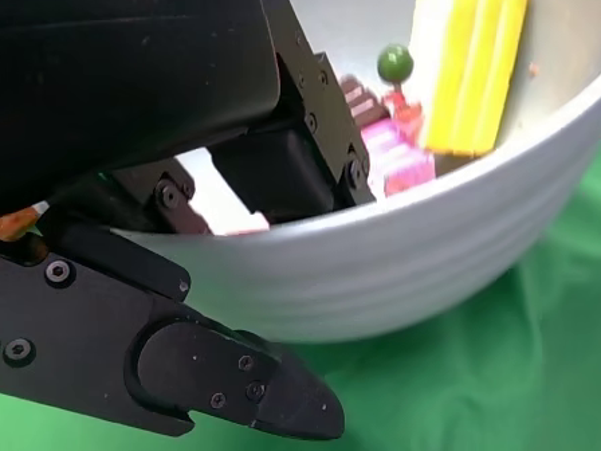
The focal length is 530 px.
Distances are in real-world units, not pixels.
Question: Judging from the image, how far is point (572,387) from point (52,295)?
Answer: Roughly 21.5 centimeters

Question: depth from camera for point (23,299)
Answer: Roughly 8.6 centimeters

Question: How far does the camera sit from point (52,295)?
Answer: Roughly 9.0 centimeters

Question: Depth reading at point (572,387)?
Answer: Roughly 22.2 centimeters

Question: Which has more distance from the camera: point (503,309) or point (181,66)?
Answer: Point (503,309)

